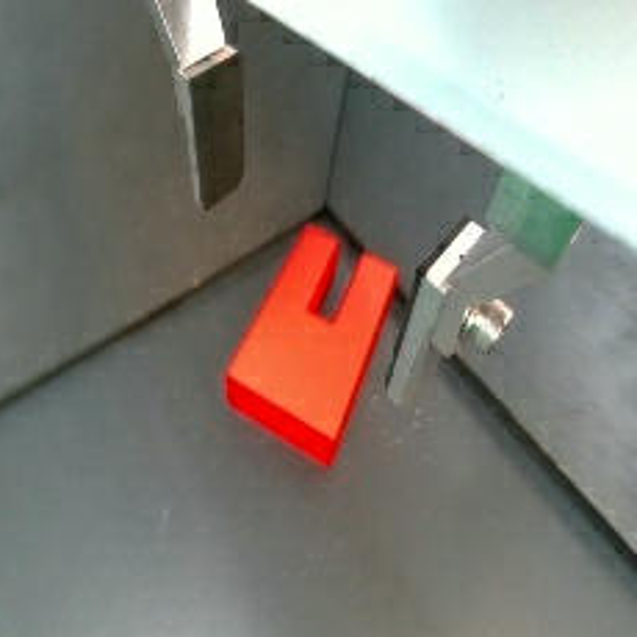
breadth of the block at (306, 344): 63 millimeters.
